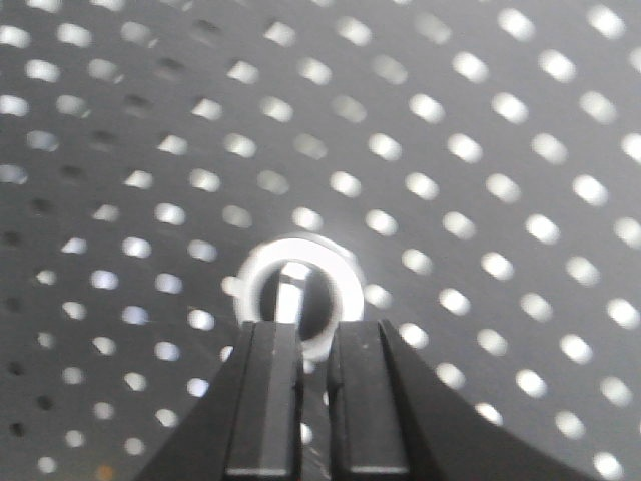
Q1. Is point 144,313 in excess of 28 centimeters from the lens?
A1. No

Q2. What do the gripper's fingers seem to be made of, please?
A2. They seem to be made of dark plastic or rubber.

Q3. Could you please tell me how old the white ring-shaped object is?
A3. Sorry, the photo can't show its age.

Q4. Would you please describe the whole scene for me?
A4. A dark surface covered with a regular pattern of light spots fills the view. A round, pale ring with a dark center sits near the middle, with a light strip across its opening. Two dark gripper fingers reach in from the bottom edge, just in front of the ring.

